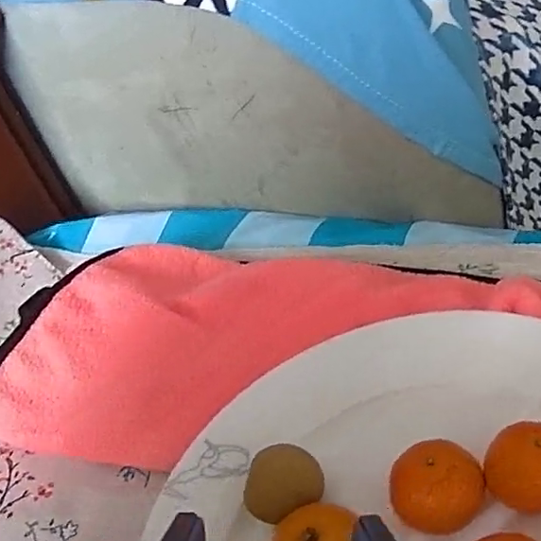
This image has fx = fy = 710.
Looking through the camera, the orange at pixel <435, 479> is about 8.5 in away.
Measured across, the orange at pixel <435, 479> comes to 1.2 in.
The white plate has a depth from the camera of 10.7 in.
